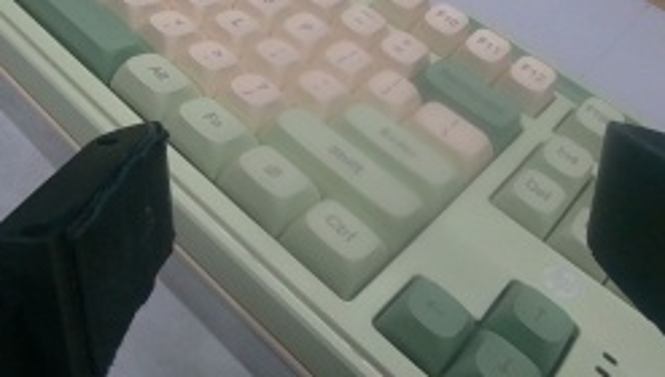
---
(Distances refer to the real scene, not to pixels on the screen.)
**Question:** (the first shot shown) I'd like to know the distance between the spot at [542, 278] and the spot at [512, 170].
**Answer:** 3.8 cm

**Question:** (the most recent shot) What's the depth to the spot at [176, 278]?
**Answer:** 15.6 cm

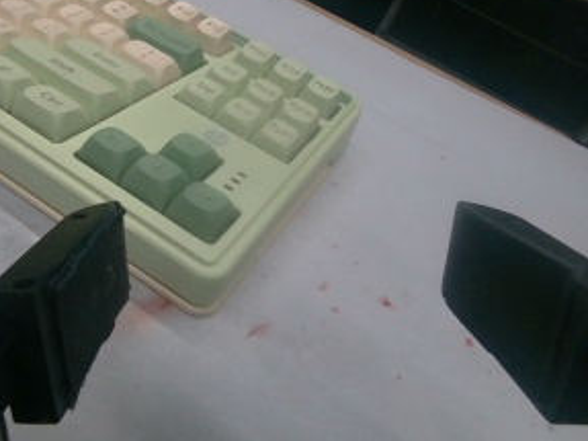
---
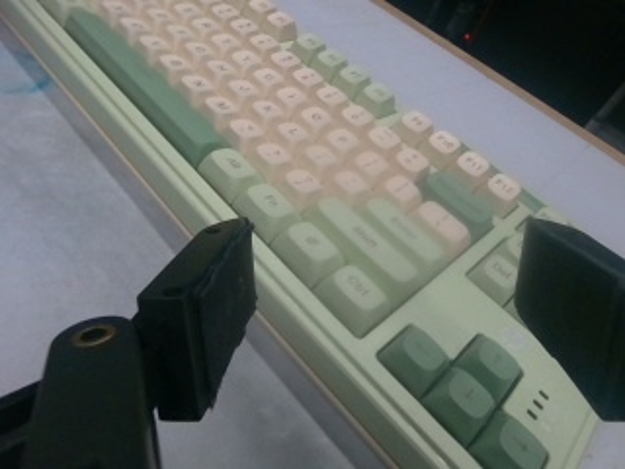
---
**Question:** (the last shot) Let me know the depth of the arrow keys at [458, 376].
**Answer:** 12.6 cm

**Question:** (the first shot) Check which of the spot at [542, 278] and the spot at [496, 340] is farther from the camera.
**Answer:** the spot at [542, 278]

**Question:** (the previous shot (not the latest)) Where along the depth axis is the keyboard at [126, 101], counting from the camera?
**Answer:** 16.9 cm

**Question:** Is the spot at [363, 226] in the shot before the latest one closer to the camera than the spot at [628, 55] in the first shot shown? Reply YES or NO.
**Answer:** YES

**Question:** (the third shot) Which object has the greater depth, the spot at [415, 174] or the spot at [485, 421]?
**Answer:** the spot at [415, 174]

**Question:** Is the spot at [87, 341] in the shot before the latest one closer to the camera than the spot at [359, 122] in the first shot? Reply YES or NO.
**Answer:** YES

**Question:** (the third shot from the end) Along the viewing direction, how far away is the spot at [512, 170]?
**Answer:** 18.1 cm

